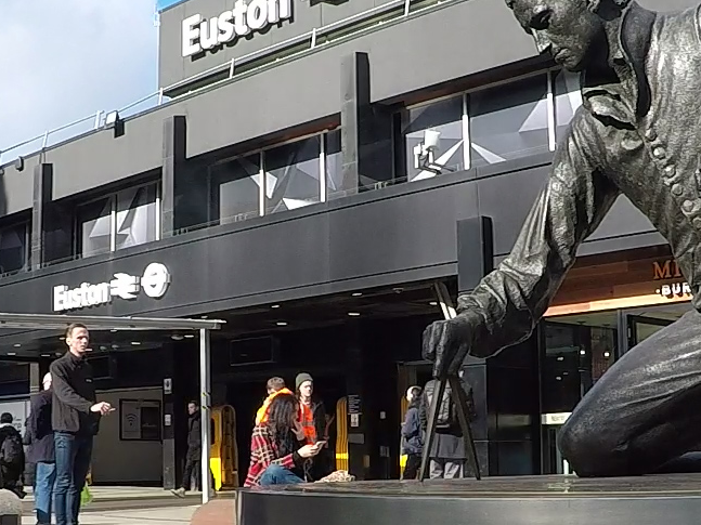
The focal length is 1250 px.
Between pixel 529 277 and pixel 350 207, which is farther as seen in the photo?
pixel 350 207

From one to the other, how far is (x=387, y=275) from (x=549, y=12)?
1568cm

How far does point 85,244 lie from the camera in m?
28.6

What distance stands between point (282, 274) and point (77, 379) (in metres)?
10.4

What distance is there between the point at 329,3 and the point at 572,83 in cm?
685

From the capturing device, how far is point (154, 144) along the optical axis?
25.5m

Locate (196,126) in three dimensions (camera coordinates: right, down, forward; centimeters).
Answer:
(-300, -263, 2450)

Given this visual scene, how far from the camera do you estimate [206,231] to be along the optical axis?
22.5m

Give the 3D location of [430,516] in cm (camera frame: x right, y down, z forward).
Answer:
(15, 48, 232)

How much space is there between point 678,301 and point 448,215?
3484 mm

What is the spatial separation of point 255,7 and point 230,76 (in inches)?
58.0

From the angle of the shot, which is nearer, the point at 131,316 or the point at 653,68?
the point at 653,68

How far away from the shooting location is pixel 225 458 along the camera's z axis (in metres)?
26.0

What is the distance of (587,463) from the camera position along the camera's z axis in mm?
3524

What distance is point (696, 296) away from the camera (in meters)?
3.50

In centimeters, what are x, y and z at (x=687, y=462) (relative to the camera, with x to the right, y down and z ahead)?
(101, 60, 376)

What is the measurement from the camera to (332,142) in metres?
22.6

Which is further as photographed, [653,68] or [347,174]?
[347,174]

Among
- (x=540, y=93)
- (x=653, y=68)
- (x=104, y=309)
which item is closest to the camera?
(x=653, y=68)

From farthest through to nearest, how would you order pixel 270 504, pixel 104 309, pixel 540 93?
pixel 104 309 → pixel 540 93 → pixel 270 504

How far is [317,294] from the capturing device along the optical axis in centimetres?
2018

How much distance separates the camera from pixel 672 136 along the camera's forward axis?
11.2 feet

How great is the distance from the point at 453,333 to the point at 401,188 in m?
15.9
